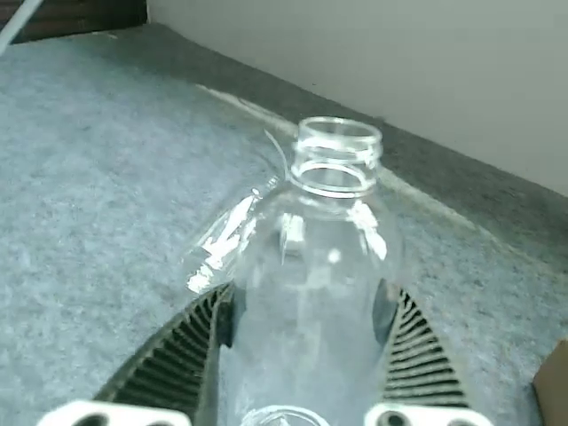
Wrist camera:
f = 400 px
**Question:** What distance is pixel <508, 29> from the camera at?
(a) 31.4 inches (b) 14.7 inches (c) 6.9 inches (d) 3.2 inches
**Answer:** (b) 14.7 inches

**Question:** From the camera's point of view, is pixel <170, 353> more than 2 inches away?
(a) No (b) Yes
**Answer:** (b) Yes

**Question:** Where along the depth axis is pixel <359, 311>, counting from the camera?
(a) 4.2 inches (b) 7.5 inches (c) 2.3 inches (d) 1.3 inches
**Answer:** (a) 4.2 inches

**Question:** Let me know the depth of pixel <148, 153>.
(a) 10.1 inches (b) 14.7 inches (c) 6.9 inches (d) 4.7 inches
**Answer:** (b) 14.7 inches

